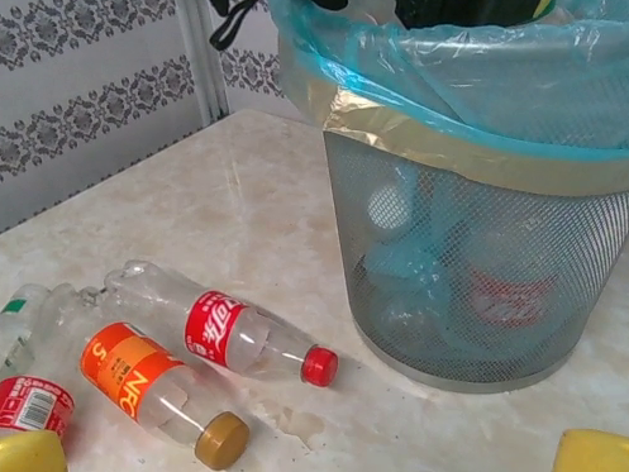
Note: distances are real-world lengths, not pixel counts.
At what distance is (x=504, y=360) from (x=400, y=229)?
136mm

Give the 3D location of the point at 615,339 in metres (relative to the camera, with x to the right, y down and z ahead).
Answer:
(0.264, 0.091, 0.432)

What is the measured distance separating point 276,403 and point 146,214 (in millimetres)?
362

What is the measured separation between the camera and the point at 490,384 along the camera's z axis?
0.381 metres

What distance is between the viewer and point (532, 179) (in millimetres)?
248

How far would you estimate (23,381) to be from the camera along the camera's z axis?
37.3 centimetres

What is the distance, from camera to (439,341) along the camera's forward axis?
359 mm

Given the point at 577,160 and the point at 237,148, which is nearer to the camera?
the point at 577,160

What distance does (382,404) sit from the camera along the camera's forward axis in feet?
1.316

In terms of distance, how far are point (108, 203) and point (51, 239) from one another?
0.313 ft

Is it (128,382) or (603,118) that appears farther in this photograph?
(128,382)

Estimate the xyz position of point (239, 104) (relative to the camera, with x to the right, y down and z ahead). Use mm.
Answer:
(-137, -239, 924)

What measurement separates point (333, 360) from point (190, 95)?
2.218 ft

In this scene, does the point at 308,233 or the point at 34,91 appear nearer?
the point at 308,233

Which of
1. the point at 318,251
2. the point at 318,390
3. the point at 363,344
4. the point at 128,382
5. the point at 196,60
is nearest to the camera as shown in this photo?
the point at 128,382

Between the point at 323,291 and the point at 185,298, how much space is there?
0.479 ft

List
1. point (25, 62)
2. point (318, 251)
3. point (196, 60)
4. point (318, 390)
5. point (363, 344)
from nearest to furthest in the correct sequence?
point (318, 390) < point (363, 344) < point (318, 251) < point (25, 62) < point (196, 60)

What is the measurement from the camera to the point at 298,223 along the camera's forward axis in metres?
0.618

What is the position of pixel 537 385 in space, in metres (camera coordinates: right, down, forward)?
(0.182, 0.122, 0.401)

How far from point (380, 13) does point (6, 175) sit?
2.040 feet

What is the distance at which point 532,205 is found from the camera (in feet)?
0.863

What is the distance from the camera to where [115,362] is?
382 mm

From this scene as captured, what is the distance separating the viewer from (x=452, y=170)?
25.8 cm
